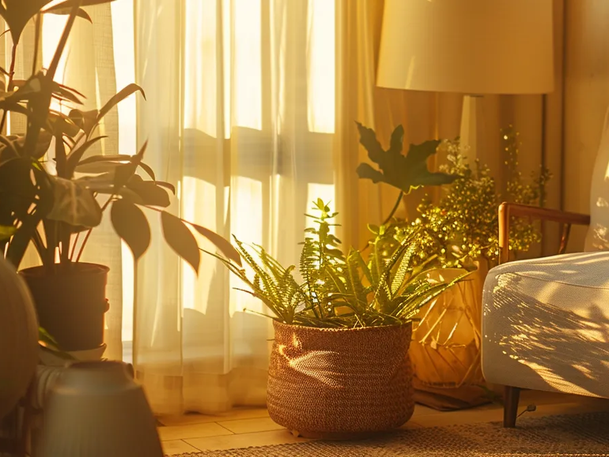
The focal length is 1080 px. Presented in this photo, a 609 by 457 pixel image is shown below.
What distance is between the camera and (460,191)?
309cm

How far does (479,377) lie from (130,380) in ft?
7.48

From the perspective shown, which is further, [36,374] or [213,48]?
[213,48]

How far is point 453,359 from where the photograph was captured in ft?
10.6

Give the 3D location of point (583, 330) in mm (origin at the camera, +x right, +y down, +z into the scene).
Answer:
(663, 242, 2528)

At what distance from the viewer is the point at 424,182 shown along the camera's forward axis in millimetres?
2927

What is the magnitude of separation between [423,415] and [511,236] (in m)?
0.57

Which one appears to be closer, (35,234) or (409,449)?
(35,234)

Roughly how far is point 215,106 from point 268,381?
2.57 ft

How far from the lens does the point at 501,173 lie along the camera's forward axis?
3.53m

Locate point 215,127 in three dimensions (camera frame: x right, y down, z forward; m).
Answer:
(-0.25, -0.28, 3.08)

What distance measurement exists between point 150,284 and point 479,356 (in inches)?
39.2

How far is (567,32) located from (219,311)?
144cm

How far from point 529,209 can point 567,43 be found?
0.81 m

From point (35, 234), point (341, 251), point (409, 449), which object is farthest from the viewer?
point (341, 251)

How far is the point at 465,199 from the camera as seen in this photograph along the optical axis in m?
3.08

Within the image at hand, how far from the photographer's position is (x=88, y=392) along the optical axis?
1.09 m

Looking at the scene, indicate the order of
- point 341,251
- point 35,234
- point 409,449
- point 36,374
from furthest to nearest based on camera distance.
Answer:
point 341,251 → point 409,449 → point 35,234 → point 36,374

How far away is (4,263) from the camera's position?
1242 mm

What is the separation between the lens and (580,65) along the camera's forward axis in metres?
3.40

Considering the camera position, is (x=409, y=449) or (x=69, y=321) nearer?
(x=69, y=321)

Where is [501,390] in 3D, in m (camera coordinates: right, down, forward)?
(0.59, 0.48, 3.19)

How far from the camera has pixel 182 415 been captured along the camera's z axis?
3132mm
